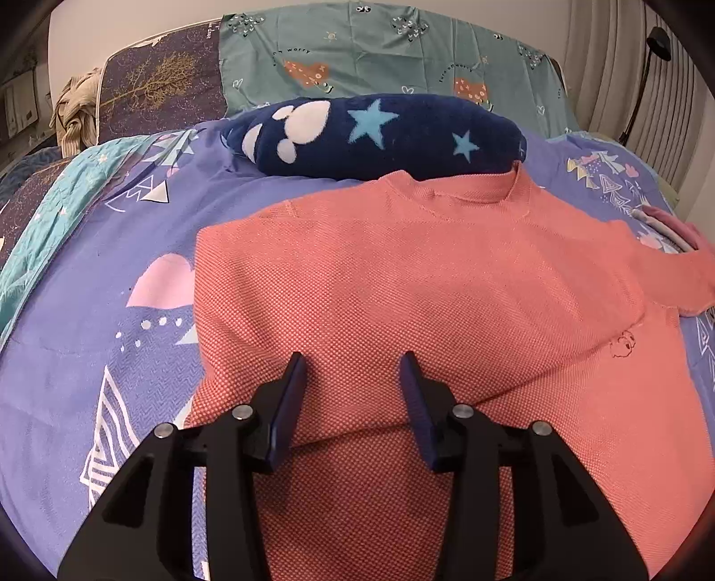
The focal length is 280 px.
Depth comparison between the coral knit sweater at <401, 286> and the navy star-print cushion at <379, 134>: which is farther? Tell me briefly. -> The more distant is the navy star-print cushion.
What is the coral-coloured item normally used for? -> Wearing on the upper body
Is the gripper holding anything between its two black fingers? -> No, it doesn't appear to be gripping anything
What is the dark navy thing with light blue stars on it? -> A pillow or cushion
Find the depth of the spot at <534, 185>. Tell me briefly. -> It's 22.8 cm away.
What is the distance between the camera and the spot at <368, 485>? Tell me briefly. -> 8.3 cm or so.
